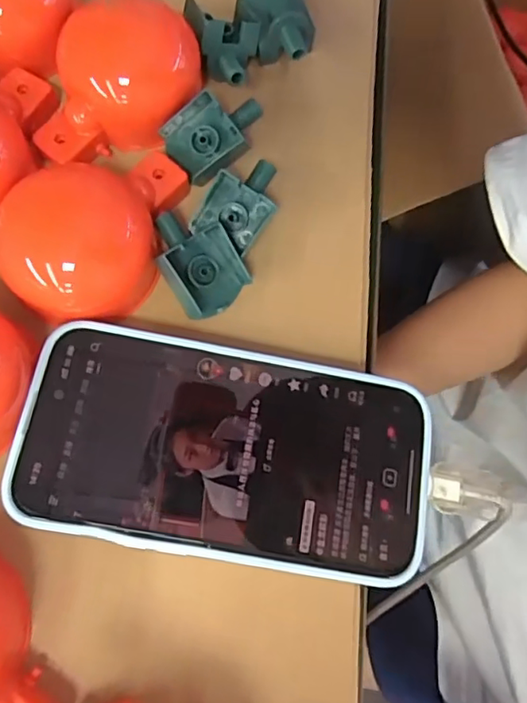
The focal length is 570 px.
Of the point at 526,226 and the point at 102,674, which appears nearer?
the point at 102,674

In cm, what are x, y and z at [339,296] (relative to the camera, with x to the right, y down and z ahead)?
(3.3, -2.4, 24.4)

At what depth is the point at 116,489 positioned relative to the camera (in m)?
0.205

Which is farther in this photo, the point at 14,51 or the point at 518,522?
the point at 518,522

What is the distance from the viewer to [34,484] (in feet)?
0.660

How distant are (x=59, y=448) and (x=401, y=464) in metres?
0.126

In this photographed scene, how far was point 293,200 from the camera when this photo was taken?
253mm

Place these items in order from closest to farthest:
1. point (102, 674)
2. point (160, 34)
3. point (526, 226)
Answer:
point (102, 674)
point (160, 34)
point (526, 226)

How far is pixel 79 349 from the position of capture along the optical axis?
0.214 m

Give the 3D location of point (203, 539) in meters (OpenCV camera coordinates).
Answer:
(-0.021, 0.065, 0.204)

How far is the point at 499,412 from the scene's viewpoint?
40.6 centimetres

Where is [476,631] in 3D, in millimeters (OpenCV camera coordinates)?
(143, 187, 399)

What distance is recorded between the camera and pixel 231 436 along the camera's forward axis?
214 mm

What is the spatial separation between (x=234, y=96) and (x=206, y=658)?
234 mm

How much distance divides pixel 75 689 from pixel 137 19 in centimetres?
25.9

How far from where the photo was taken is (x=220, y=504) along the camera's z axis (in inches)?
8.17

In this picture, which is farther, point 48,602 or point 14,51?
point 14,51

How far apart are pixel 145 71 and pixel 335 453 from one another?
17.5cm

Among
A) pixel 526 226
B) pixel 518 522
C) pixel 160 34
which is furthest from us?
pixel 518 522

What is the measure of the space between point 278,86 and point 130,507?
20.0 cm

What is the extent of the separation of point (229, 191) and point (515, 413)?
0.898ft

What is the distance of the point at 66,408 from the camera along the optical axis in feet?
0.684

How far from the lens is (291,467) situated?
214mm
